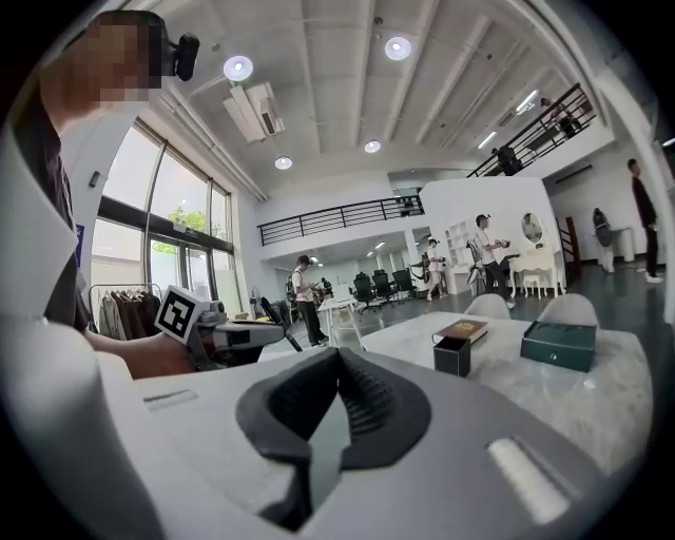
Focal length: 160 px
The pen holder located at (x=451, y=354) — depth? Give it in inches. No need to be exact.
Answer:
Looks like 15 in.
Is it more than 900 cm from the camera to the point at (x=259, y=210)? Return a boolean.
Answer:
false
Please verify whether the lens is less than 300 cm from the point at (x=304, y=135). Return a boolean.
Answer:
false
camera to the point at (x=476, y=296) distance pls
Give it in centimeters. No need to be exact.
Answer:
That's 319 cm.
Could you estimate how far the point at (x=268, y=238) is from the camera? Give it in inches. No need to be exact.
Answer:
Maybe 222 in.
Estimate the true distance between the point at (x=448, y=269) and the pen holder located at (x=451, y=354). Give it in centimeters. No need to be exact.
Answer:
Close to 487 cm.
